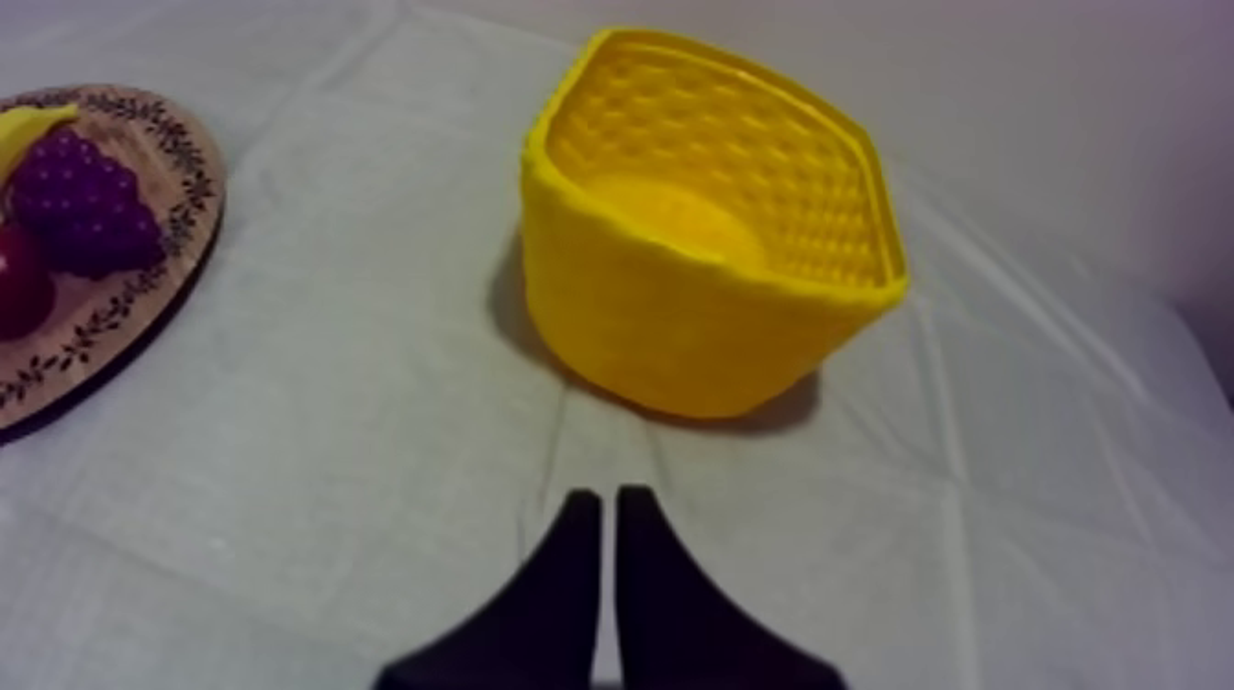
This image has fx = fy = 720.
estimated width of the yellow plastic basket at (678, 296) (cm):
16
